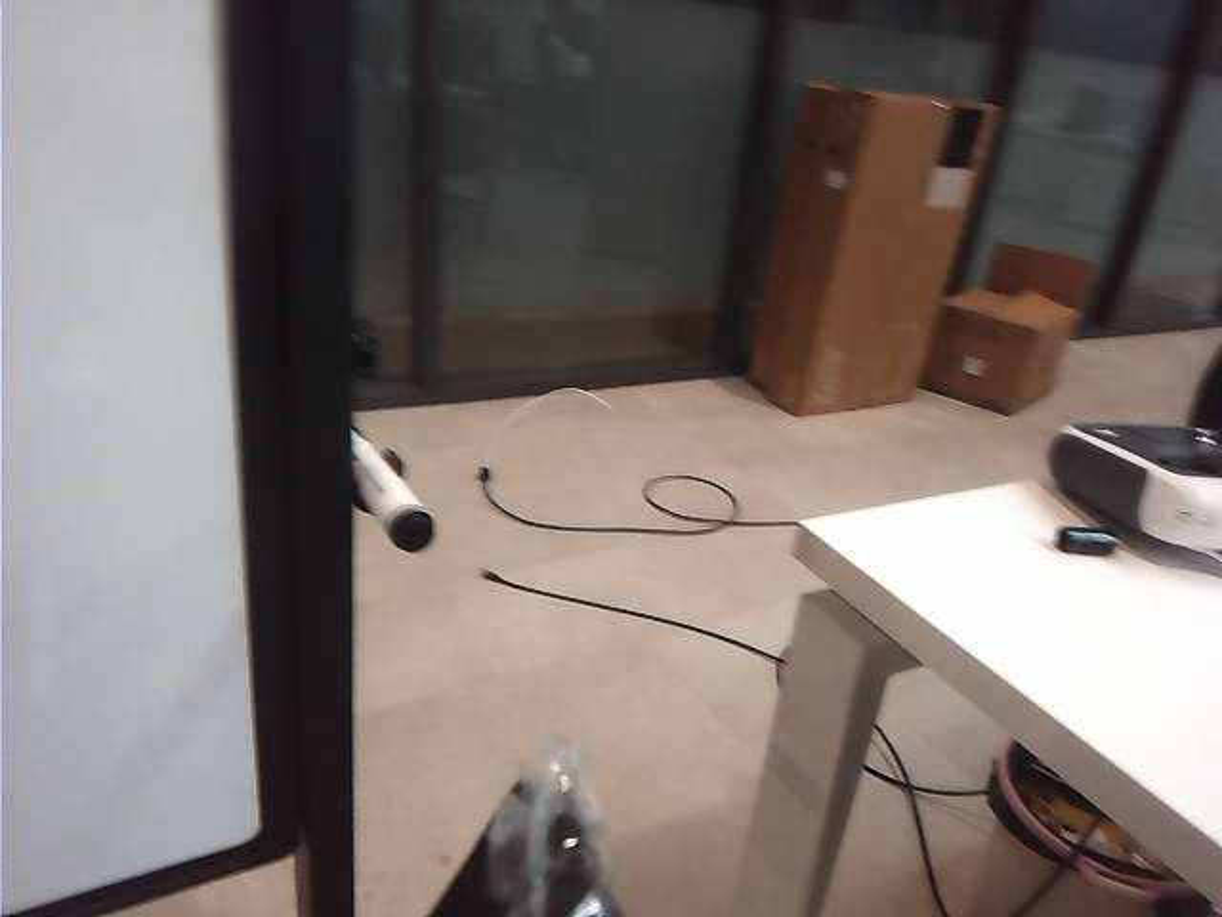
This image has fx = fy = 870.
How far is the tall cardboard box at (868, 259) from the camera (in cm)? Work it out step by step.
Real size ≈ 95.2 cm
Edges: (837, 410), (902, 96)
Apparent size = √((902 − 837)² + (410 − 96)²) = 321 px
Distance = focal length × real size / apparent size = 870 × 95.2 / 321 = 258.0 cm
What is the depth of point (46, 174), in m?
0.24
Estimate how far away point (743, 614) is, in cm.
173.6
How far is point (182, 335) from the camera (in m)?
0.28
